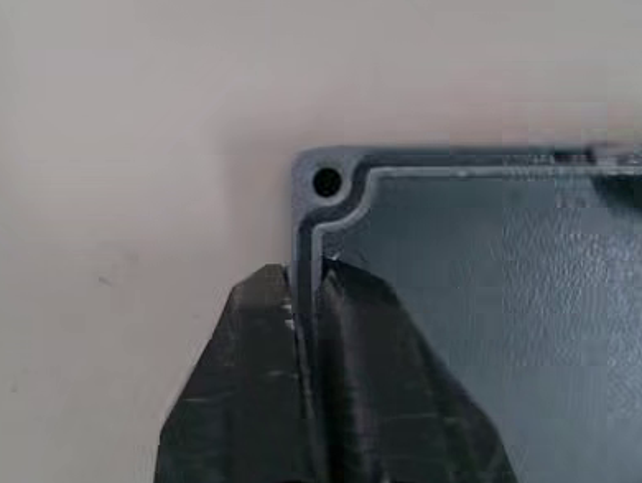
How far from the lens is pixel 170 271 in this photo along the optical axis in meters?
0.10

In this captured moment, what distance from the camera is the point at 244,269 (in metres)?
0.10

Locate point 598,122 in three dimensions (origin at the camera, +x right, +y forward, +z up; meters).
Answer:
(0.042, 0.105, 0.018)

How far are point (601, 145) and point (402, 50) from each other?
32 millimetres

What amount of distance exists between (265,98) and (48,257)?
0.04 metres

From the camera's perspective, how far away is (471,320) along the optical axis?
0.10m

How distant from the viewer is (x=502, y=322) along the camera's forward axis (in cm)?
10.6

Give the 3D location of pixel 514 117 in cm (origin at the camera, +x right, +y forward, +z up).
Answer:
(2.9, 10.3, 1.9)

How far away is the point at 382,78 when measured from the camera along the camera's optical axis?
10.1 cm

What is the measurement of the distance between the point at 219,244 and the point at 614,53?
0.07 metres

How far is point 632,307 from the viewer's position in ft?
0.36

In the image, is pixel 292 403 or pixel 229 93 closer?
pixel 292 403

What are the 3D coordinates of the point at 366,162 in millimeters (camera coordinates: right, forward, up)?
(6, 90, 11)

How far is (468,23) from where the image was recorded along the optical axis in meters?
0.10

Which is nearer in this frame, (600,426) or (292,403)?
(292,403)

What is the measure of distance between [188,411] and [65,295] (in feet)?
0.15

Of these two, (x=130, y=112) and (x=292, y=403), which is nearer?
(x=292, y=403)

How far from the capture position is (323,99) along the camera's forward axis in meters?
0.10

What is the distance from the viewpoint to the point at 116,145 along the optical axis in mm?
100

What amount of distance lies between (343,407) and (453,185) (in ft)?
0.15

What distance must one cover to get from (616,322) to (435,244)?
0.104ft
